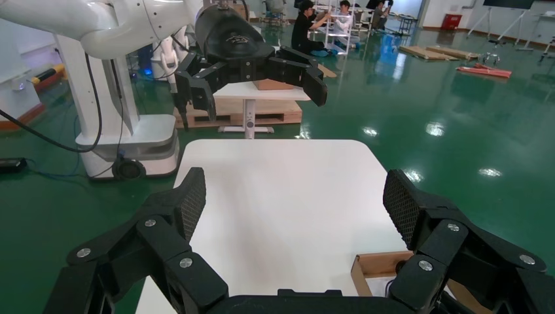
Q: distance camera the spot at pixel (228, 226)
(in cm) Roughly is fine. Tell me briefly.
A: 61 cm or so.
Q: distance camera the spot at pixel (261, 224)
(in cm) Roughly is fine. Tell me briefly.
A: 61 cm or so.
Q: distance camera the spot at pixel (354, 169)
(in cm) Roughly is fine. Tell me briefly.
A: 76 cm or so.
